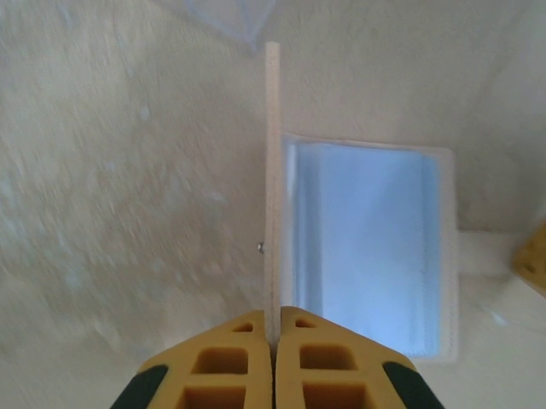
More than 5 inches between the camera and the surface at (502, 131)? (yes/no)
yes
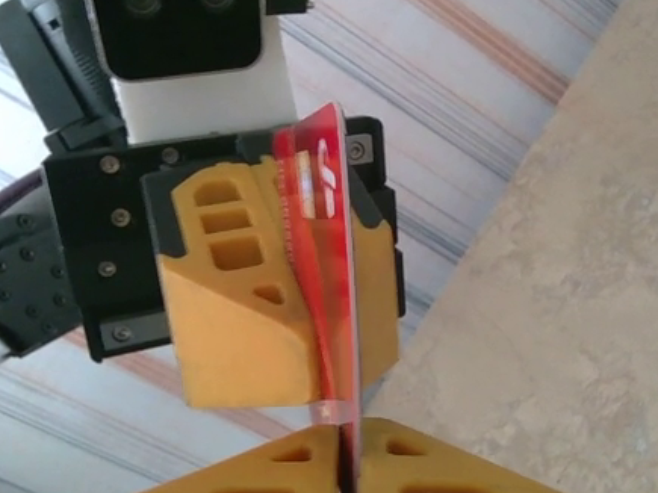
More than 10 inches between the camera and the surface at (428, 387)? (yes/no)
yes
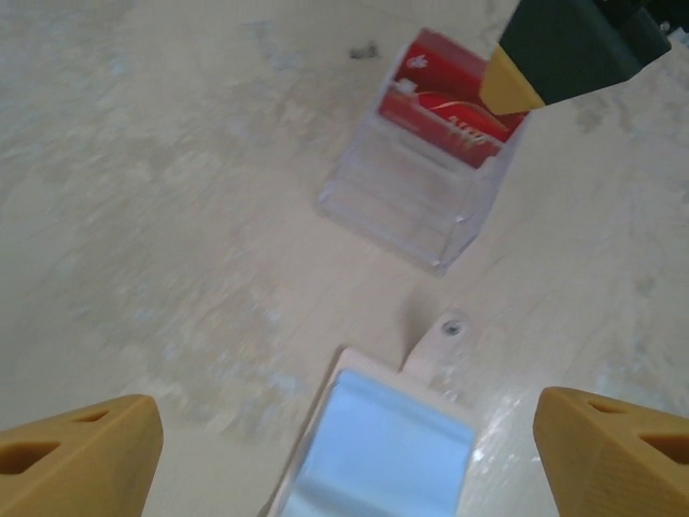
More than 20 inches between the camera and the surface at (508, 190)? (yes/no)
no
